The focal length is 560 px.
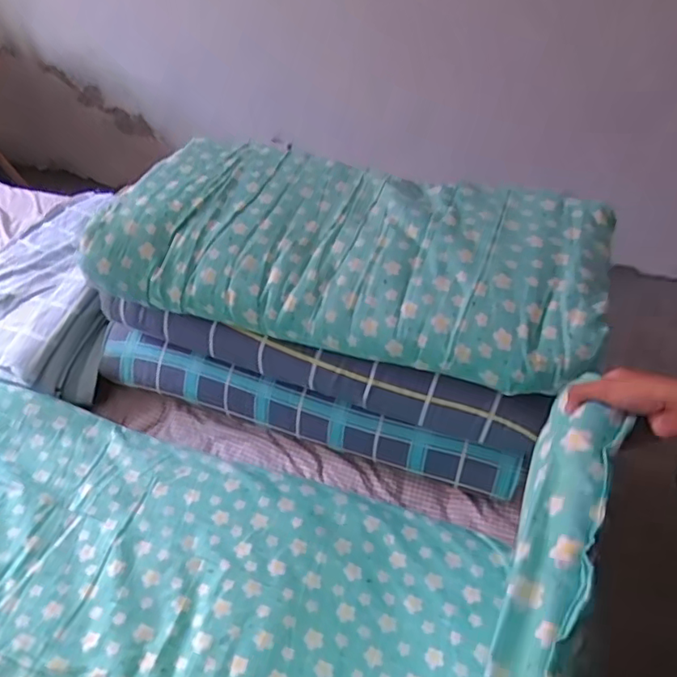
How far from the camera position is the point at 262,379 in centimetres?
107.6

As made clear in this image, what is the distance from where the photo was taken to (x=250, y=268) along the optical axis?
94.0cm

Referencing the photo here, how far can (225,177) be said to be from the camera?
1.067m

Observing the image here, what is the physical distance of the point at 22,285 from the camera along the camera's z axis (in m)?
1.230

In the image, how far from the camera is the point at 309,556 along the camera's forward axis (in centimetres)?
96.7

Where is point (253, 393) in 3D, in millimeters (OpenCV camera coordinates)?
(-166, 107, 1103)

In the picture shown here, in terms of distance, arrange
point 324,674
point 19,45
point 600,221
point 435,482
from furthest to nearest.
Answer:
point 19,45 > point 435,482 > point 600,221 > point 324,674

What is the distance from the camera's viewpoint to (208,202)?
1025 mm

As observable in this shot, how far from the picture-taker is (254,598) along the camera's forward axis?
0.907m

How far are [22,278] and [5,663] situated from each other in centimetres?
76.8

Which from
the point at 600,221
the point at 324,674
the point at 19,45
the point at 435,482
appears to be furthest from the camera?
the point at 19,45

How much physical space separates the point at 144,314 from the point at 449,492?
2.218ft

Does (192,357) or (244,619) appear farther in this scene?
(192,357)

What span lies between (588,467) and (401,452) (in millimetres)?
543

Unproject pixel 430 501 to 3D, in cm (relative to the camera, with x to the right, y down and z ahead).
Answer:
(17.6, 31.2, 108.2)

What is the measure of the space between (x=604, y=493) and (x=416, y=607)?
0.532 m

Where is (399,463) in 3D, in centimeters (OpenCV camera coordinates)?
(11.4, 23.3, 106.0)

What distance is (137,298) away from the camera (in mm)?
989

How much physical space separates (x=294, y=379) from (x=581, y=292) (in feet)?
1.659

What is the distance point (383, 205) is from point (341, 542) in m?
0.601

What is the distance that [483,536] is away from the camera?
998 mm

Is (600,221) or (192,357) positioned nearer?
(600,221)
